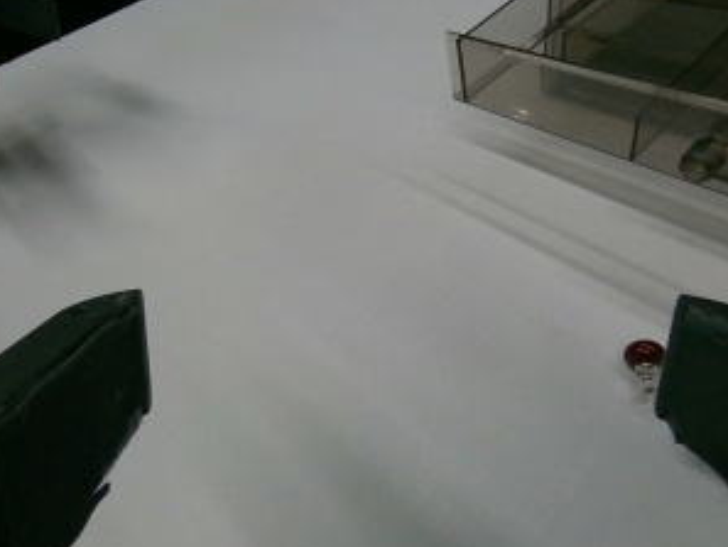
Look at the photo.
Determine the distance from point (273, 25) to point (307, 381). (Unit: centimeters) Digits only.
32.6
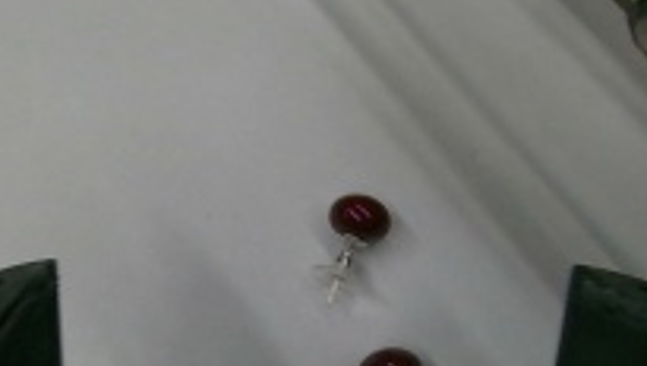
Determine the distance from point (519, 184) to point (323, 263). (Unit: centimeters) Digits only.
4.0
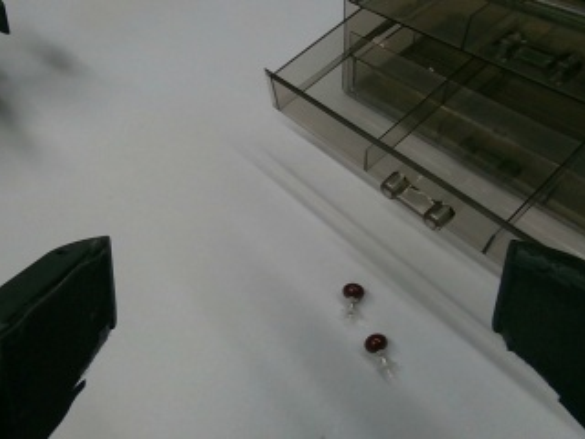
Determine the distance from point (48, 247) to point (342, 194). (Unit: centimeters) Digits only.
19.9
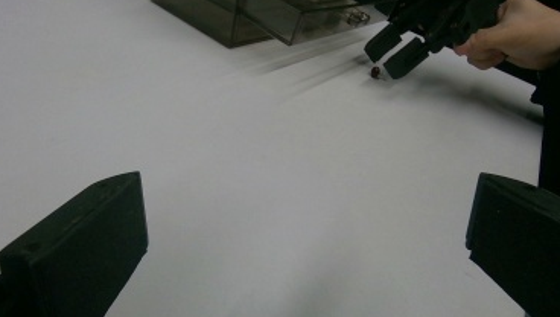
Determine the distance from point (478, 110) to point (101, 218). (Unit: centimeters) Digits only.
40.9
